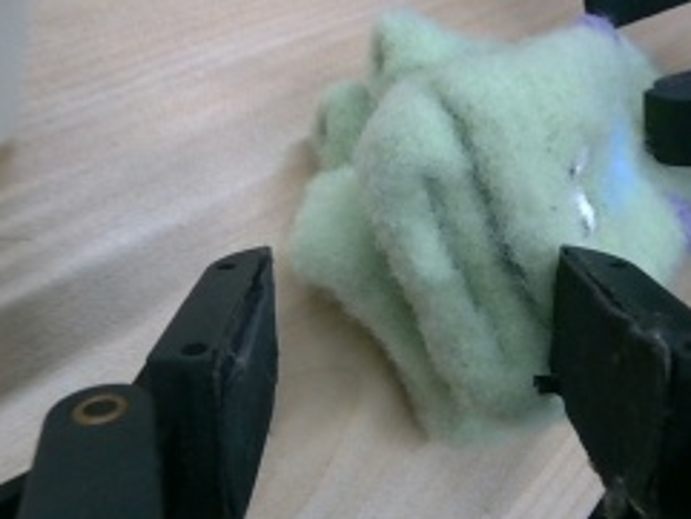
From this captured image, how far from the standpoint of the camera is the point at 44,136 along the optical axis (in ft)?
0.410

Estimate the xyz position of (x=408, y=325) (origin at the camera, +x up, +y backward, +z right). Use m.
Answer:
(-0.013, -0.126, 0.013)

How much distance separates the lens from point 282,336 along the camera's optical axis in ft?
0.431

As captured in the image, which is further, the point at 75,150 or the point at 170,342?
the point at 75,150

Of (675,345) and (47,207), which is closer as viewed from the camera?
(675,345)

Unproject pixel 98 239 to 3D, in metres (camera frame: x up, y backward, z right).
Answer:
(0.004, -0.122, -0.048)

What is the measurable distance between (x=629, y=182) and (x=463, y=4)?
0.099m

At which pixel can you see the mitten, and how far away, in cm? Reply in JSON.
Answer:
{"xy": [480, 236], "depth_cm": 11.2}

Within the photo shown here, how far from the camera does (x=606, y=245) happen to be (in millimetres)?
120

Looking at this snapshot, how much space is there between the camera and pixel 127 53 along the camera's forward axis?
0.140m

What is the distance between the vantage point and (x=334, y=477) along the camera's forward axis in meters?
0.125

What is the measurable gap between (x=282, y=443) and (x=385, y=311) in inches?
1.29

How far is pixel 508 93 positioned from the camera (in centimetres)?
11.0

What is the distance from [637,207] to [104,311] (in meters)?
0.111

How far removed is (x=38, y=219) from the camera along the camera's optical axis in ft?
0.390

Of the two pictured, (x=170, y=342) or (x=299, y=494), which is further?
(x=299, y=494)

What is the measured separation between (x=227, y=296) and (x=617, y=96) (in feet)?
0.318

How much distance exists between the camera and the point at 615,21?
184 mm
